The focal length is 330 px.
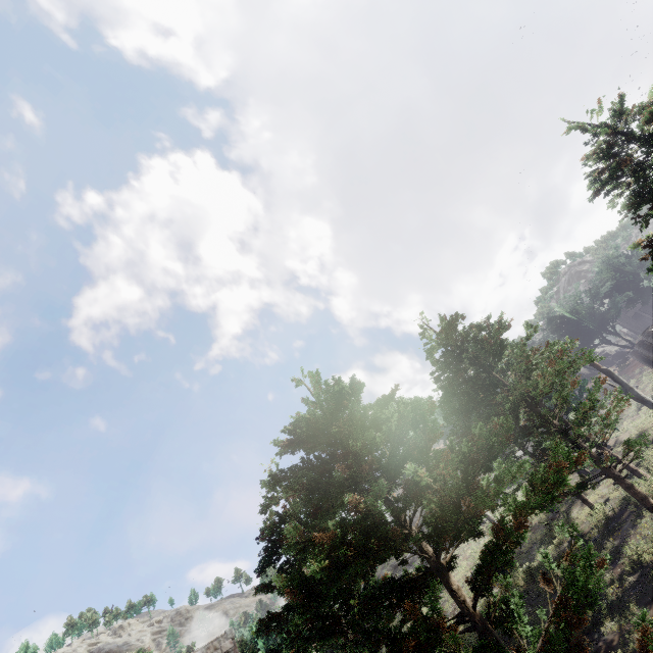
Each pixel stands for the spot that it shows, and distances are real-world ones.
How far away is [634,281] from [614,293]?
5862 mm

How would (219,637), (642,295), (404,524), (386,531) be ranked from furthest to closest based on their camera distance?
(642,295) → (219,637) → (404,524) → (386,531)

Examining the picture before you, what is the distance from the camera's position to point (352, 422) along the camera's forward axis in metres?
6.29

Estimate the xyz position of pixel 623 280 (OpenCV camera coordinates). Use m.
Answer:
(45.58, -7.11, 50.03)

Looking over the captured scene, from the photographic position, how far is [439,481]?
197 inches

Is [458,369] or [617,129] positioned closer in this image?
[617,129]

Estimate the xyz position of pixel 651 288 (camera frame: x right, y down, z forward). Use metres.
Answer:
(47.65, -5.61, 47.88)

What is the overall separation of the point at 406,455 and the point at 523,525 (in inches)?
106

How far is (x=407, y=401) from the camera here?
687cm

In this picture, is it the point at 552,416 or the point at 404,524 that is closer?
the point at 404,524

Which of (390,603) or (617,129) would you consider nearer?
(390,603)

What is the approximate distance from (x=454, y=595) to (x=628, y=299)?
202 feet

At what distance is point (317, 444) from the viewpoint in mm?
7926

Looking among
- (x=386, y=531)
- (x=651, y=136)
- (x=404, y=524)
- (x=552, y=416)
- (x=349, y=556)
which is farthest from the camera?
(x=552, y=416)

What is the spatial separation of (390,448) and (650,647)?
4358 mm

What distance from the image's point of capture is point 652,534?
40.3 ft

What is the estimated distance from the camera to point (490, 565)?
18.0ft

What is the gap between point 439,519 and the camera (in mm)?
5574

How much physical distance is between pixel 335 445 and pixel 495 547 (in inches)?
132

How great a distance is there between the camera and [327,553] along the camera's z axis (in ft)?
15.3

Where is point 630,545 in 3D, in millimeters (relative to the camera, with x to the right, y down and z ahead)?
(11984, 8641, 12891)

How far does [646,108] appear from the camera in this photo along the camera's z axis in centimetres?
1025

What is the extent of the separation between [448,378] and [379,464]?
29.1ft
